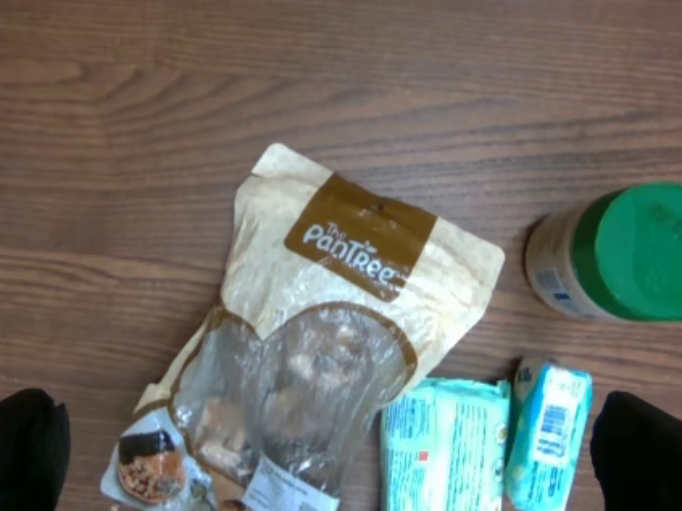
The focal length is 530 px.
Which way, right or left, should the green-lidded jar at <631, 253> be shifted to be centred horizontally in the image?
=> Left.
As pictured, are the gripper fingers to the right or the left of the food packet at <445, 421>?
=> Left.
Does the food packet at <445, 421> need to move down or up in the image so that it reaches the green-lidded jar at <631, 253>?
=> Up.
